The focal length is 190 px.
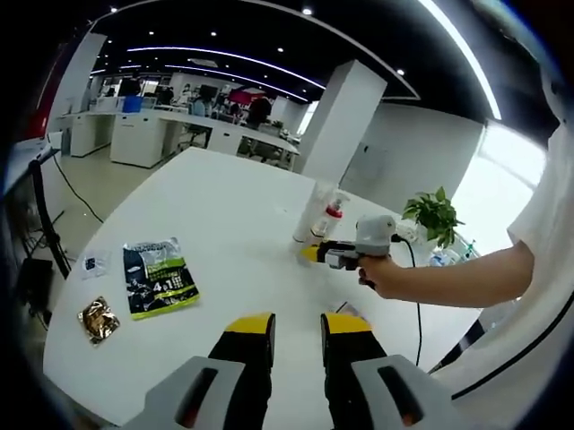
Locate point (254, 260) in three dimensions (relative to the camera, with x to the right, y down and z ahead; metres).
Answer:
(-0.085, 0.067, 0.379)

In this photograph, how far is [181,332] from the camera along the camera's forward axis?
0.191 m

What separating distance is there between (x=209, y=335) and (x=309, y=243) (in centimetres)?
27.9

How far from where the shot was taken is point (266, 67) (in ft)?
12.641

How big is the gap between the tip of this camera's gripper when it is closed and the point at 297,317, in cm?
20.2

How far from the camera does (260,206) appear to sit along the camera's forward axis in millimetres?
593

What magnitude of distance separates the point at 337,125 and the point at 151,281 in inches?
112.49

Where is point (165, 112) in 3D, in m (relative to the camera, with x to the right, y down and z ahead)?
(-2.071, -1.835, 2.062)

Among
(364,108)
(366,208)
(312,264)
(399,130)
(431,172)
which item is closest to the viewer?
(312,264)

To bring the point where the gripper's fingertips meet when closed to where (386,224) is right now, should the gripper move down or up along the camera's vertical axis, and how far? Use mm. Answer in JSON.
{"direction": "up", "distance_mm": 56}

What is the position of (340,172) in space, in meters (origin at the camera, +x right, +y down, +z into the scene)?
(0.718, -0.887, 2.903)

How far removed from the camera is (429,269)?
26.4 centimetres

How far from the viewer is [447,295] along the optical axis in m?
0.223

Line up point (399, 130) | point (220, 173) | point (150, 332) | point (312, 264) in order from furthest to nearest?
point (399, 130) > point (220, 173) > point (312, 264) > point (150, 332)

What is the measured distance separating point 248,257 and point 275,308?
126mm

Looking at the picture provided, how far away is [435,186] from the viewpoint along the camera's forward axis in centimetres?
206.5

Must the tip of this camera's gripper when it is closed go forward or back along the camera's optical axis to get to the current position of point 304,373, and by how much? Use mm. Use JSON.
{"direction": "forward", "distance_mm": 87}

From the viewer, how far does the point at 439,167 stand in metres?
2.004

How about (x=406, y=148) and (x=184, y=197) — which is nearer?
(x=184, y=197)

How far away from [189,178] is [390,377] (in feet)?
2.276

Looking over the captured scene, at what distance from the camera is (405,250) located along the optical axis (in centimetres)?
81.8

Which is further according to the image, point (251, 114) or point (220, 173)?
point (251, 114)

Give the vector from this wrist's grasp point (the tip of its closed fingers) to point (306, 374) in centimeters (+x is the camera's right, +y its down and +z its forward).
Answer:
(1.8, 15.7, 8.6)

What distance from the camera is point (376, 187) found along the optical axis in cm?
302.7

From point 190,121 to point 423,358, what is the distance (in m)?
2.807

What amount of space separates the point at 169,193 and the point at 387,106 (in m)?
4.036

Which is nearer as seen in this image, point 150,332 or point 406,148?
point 150,332
